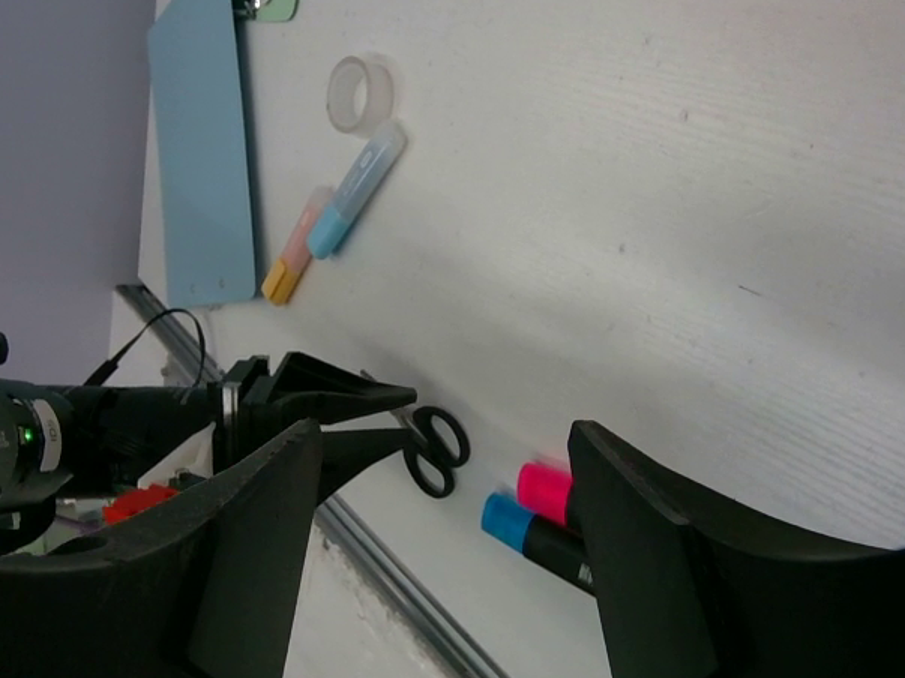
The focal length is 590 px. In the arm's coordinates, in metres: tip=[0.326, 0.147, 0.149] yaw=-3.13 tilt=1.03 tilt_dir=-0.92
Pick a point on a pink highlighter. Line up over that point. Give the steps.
Pink highlighter: at (545, 485)
Where the gripper would land: (701, 372)
Gap right in the picture ≈ -0.075 m
Gap up in the picture ≈ -0.065 m
Picture right, in the arm's axes = (cos(yaw), sin(yaw)) = (cos(-3.13), sin(-3.13)) = (-1.000, -0.012)
Picture up, in the arm's axes = (-sin(yaw), cos(yaw)) = (0.012, -1.000)
Move = gap right × picture right + gap up × picture up = -0.075 × (-1.000, -0.012) + (-0.065) × (0.012, -1.000) = (0.074, 0.066) m
Target = tip + move = (0.326, 0.147) + (0.074, 0.066) = (0.400, 0.213) m
Length of the move = √(0.074² + 0.066²) = 0.099 m
Lined up before moving (within 0.02 m)? 0.099 ≥ 0.02, so no
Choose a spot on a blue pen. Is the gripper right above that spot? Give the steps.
Blue pen: at (389, 140)
Where the gripper would land: (701, 372)
Gap right in the picture ≈ -0.196 m
Gap up in the picture ≈ 0.136 m
Picture right, in the arm's axes = (cos(yaw), sin(yaw)) = (cos(-3.13), sin(-3.13)) = (-1.000, -0.012)
Picture up, in the arm's axes = (-sin(yaw), cos(yaw)) = (0.012, -1.000)
Move = gap right × picture right + gap up × picture up = -0.196 × (-1.000, -0.012) + 0.136 × (0.012, -1.000) = (0.198, -0.134) m
Target = tip + move = (0.326, 0.147) + (0.198, -0.134) = (0.524, 0.013) m
Length of the move = √(0.198² + (-0.134)²) = 0.239 m
Lined up (within 0.02 m)? 0.239 ≥ 0.02, so no
